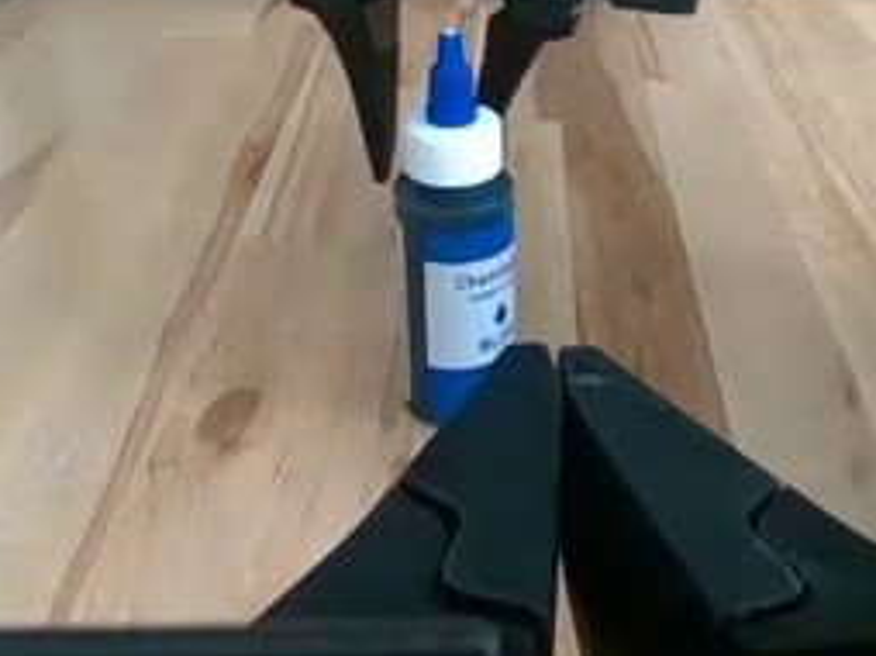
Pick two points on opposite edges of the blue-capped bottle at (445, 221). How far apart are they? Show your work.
Real size ≈ 3.2 cm
Opposite edges: (403, 225), (516, 217)
Size in the image = √((516 − 403)² + (225 − 217)²) = 113 px
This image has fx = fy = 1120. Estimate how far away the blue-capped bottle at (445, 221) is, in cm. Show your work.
Depth = focal length × real size / size in the image = 1120 × 3.2 / 113 = 31.7 cm
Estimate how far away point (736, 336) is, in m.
0.38
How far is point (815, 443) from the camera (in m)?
0.33
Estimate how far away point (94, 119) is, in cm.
55.1
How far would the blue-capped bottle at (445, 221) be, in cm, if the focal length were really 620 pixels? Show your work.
Depth = focal length × real size / size in the image = 620 × 3.2 / 113 = 17.6 cm
